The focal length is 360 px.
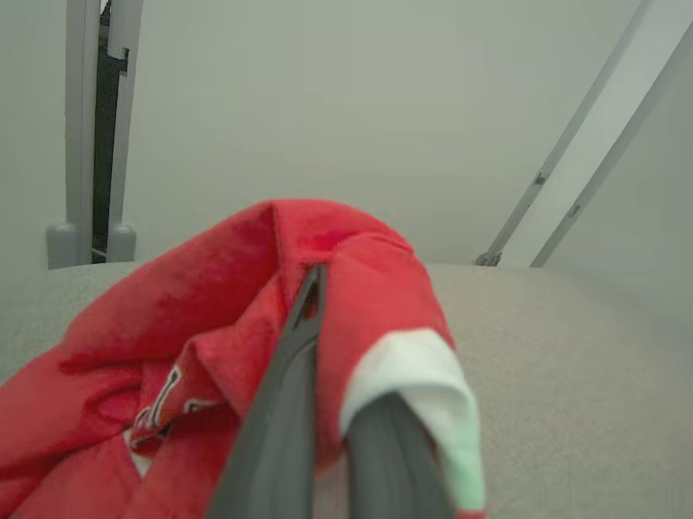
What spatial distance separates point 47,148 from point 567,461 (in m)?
0.664

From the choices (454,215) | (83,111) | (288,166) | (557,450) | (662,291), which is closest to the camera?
(557,450)

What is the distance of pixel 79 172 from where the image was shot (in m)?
0.480

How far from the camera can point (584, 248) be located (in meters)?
0.899

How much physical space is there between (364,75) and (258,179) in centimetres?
26.4

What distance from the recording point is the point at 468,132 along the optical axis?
2.791ft

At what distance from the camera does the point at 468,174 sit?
955 mm

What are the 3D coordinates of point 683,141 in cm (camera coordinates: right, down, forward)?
(70.4, -24.7, 72.5)

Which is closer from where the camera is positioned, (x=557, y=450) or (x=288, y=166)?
(x=557, y=450)

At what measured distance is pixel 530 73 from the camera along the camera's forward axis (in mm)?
838

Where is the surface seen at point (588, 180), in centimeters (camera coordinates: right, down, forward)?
(62.8, -20.6, 92.2)

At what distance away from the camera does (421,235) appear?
3.334 ft

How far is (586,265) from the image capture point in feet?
2.861

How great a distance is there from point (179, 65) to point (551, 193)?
98.9 centimetres

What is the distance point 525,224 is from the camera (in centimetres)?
106.0

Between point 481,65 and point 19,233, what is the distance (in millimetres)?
886

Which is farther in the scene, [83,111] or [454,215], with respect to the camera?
[454,215]

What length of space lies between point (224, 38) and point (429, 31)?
0.373 metres

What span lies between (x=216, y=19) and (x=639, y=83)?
0.926 m

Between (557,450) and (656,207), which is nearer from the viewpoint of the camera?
(557,450)

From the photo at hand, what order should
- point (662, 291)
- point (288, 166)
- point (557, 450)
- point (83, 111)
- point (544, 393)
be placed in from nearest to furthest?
point (557, 450)
point (544, 393)
point (83, 111)
point (288, 166)
point (662, 291)

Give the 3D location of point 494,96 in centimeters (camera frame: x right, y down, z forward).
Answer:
(34.4, -37.9, 82.3)

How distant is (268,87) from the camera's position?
0.548 meters
